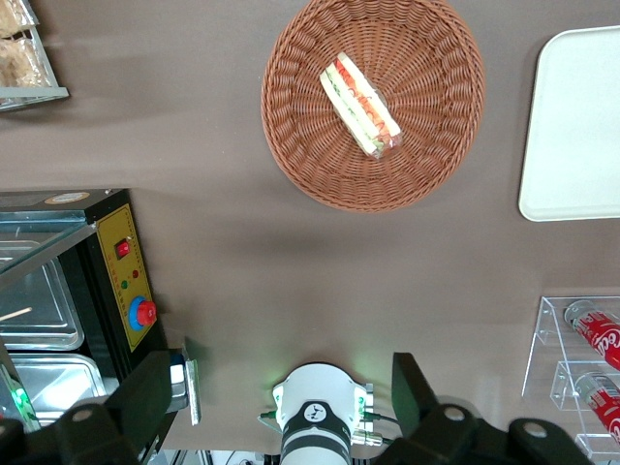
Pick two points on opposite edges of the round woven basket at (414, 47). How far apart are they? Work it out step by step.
Physical span: about 28.9 cm
Opposite edges: (262, 106), (481, 106)
Span in pixels = 481 - 262 = 219 px
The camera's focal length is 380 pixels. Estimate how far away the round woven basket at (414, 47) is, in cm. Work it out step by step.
Depth = focal length * physical span / span in pixels = 380 * 28.9 / 219 = 50.1 cm
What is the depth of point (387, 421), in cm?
78.3
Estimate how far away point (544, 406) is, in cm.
74.1
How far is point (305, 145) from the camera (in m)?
0.563
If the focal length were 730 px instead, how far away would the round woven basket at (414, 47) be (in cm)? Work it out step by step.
Depth = focal length * physical span / span in pixels = 730 * 28.9 / 219 = 96.3 cm
